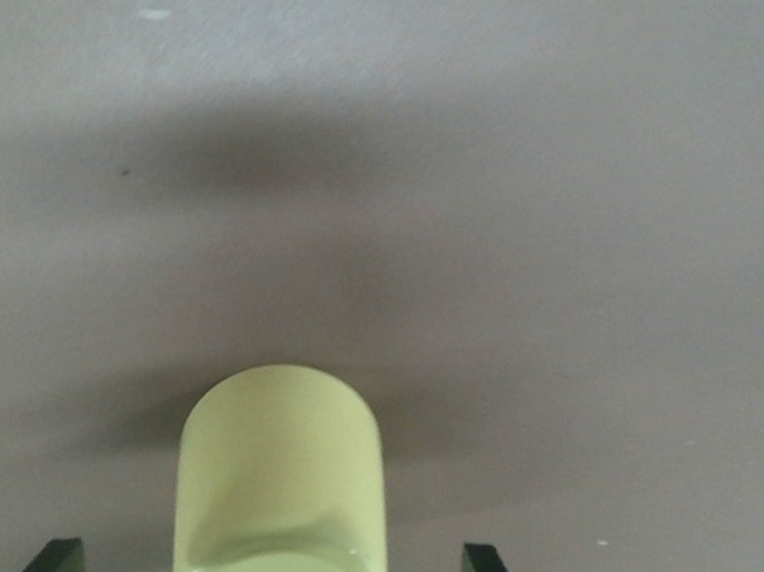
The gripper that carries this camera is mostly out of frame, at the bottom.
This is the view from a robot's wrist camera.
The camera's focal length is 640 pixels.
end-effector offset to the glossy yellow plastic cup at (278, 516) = Left by 0.0 cm, up by 1.0 cm, forward by 0.2 cm.
